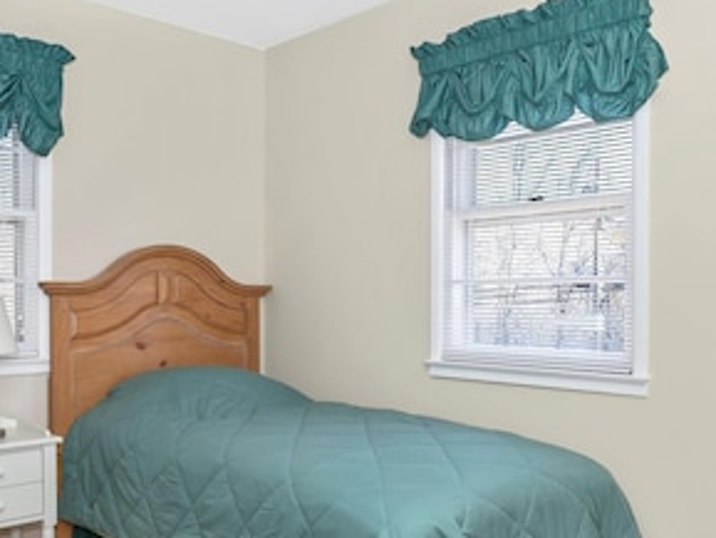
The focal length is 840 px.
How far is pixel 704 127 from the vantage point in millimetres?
2628

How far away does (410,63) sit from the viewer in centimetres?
350

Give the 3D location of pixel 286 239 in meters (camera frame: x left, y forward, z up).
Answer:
(0.35, 4.06, 0.13)

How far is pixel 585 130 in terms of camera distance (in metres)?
2.96

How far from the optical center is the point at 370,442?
2.62 metres

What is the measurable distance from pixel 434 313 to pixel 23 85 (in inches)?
72.3

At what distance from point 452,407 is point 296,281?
3.57ft

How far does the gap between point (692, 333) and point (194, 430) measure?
166cm

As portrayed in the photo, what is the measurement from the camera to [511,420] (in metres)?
3.07

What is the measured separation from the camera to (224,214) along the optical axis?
13.2 feet

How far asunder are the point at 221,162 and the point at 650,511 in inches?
96.8

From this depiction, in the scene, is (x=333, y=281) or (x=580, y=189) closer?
(x=580, y=189)

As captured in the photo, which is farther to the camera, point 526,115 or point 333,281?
point 333,281

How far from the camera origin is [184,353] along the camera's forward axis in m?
3.76

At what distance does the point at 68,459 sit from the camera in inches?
127

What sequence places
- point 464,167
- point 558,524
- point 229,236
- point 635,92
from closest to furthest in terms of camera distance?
point 558,524, point 635,92, point 464,167, point 229,236

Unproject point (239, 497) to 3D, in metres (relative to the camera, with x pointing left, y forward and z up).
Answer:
(0.35, 2.40, -0.67)

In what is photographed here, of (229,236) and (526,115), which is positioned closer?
(526,115)

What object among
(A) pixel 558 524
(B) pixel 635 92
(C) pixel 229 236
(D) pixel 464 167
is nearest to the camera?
(A) pixel 558 524

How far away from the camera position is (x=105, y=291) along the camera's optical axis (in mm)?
3520

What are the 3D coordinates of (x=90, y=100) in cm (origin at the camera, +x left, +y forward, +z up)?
(112, 355, 70)

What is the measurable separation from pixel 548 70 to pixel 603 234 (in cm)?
59

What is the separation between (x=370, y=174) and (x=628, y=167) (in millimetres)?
1161
